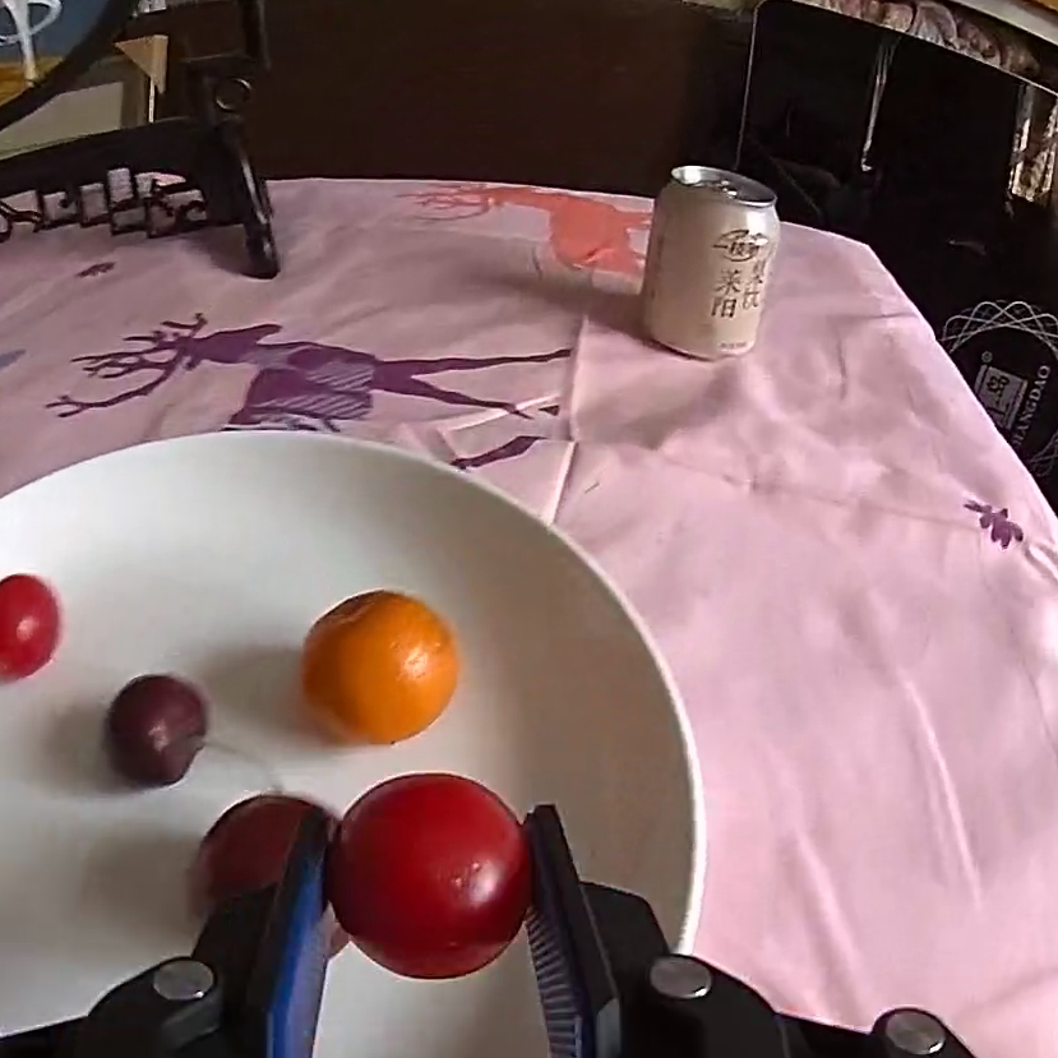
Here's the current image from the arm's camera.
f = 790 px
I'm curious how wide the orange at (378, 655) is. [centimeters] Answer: 3.8 centimeters
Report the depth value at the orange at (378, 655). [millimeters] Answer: 187 millimeters
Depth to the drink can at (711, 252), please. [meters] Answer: 0.319 meters
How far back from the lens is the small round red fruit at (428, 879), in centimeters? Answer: 9.9 centimeters
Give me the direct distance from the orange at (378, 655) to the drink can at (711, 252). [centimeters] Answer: 26.6 centimeters
